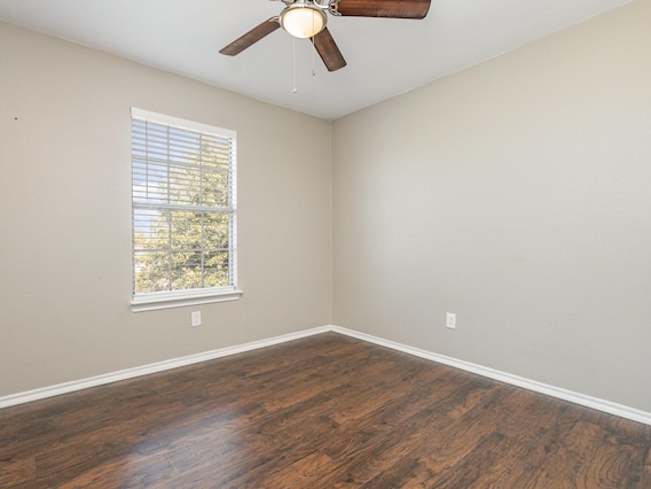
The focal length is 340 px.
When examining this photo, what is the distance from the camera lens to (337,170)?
3921 millimetres

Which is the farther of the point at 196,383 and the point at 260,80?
the point at 260,80

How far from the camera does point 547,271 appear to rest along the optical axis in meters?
2.41

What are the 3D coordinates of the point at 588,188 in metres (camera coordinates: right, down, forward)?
(1.68, -0.36, 2.23)

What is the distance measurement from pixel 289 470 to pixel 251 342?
5.99 feet

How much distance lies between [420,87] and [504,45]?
2.50ft

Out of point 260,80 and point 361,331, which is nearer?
point 260,80

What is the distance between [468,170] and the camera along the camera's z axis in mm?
2815

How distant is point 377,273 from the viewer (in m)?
3.51

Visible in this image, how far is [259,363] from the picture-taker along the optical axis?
293cm

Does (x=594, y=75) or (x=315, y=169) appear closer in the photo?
(x=594, y=75)

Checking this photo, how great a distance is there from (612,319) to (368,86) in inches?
99.4

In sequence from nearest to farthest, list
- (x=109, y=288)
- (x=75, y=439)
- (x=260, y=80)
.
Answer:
(x=75, y=439), (x=109, y=288), (x=260, y=80)

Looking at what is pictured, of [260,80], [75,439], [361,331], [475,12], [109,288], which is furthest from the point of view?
[361,331]

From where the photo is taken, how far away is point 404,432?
1903 millimetres

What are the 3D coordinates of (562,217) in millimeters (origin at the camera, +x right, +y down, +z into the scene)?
(1592, -181, 2341)

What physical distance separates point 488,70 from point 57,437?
374cm

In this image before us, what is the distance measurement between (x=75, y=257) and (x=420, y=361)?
2.87m

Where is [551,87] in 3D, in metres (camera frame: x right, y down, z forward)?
(1.54, -1.07, 2.37)

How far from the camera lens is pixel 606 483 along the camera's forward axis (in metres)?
1.55

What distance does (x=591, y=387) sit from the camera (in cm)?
223

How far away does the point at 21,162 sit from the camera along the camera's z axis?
84.5 inches

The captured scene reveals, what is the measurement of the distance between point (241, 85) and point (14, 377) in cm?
278
